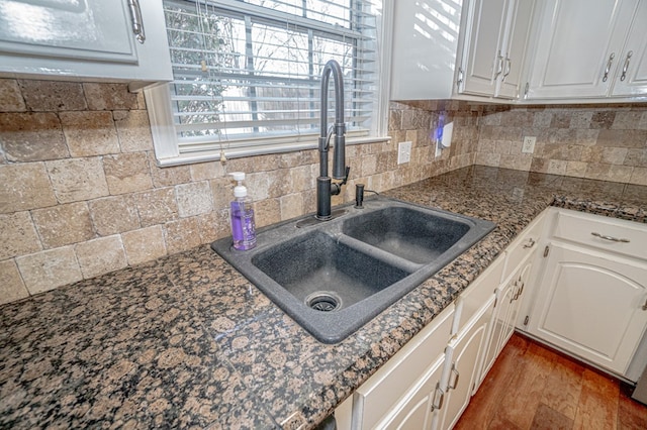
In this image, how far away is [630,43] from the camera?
1.30 meters

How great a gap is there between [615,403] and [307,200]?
5.87 feet

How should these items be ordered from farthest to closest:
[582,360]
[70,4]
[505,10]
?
1. [582,360]
2. [505,10]
3. [70,4]

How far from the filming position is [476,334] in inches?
39.8

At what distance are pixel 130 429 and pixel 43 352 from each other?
28 centimetres

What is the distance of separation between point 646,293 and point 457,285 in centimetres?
125

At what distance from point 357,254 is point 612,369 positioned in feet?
5.36

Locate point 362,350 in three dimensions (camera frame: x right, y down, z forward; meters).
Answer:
(0.07, 0.24, 0.49)

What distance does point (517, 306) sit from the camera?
4.86 feet

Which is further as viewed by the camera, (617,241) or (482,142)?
(482,142)

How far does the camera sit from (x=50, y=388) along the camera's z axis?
0.43 meters

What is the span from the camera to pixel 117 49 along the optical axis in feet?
1.44

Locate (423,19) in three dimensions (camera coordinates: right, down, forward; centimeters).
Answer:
(42, -83, 119)

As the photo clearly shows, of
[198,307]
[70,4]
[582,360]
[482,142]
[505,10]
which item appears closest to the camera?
[70,4]

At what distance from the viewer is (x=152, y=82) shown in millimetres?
553

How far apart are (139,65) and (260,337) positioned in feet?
1.71

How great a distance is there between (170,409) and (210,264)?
0.42 metres

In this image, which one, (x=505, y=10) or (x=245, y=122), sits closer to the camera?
(x=245, y=122)

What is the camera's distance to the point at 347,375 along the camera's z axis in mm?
447

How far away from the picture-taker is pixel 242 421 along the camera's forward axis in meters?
0.37

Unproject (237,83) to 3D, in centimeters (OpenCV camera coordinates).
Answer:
(-28, -42, 90)

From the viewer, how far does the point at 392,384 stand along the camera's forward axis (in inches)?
23.9

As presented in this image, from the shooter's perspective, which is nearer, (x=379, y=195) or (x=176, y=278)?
(x=176, y=278)
